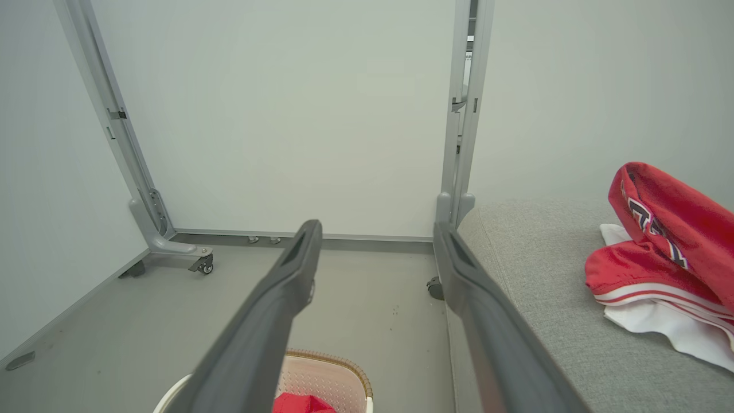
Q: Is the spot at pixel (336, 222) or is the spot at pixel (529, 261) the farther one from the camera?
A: spot at pixel (336, 222)
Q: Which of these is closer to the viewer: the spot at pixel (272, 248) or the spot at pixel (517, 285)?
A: spot at pixel (517, 285)
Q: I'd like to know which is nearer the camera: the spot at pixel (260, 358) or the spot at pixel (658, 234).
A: spot at pixel (260, 358)
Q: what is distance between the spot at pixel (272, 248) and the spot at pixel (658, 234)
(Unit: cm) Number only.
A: 98.0
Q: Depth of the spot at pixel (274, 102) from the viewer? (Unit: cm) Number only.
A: 77.2
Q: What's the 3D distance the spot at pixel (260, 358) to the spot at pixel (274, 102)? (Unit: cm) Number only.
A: 81.0
